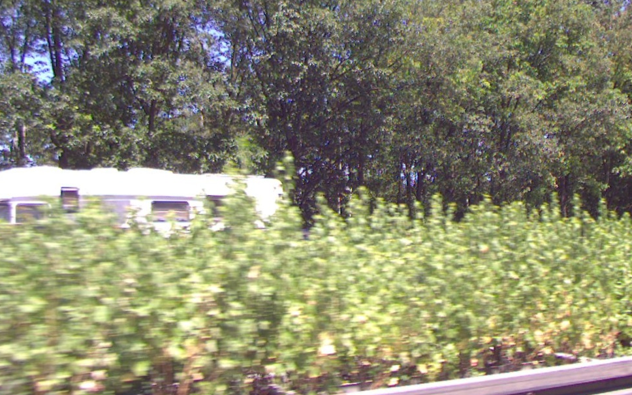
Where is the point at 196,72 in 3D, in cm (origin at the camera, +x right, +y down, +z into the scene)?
(-486, -488, 2646)

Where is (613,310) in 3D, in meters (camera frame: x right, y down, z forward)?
(1.82, 0.66, 3.85)

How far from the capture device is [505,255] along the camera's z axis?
3478 mm

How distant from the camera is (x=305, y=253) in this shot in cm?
292

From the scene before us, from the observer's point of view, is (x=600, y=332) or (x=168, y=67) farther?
(x=168, y=67)

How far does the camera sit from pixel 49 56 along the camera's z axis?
30.9m

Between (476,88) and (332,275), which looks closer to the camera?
(332,275)

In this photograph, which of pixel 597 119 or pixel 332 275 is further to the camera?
pixel 597 119

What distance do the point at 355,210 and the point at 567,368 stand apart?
157 centimetres

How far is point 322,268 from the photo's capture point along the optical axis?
2.74m

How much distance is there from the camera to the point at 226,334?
102 inches

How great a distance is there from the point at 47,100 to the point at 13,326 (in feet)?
80.3

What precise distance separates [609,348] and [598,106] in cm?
3645

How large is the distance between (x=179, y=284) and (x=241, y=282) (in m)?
0.24

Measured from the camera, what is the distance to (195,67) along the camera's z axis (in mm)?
26154

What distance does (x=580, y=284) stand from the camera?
161 inches

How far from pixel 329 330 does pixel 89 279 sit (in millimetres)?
1031

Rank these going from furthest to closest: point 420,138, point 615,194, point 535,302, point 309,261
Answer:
point 615,194 → point 420,138 → point 535,302 → point 309,261

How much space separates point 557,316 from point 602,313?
76 centimetres

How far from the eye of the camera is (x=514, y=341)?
3.62 metres

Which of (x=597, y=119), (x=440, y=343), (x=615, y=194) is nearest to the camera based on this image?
(x=440, y=343)

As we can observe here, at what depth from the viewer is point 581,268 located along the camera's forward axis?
164 inches

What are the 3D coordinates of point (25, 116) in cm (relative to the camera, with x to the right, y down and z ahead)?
(-1071, -287, 2421)
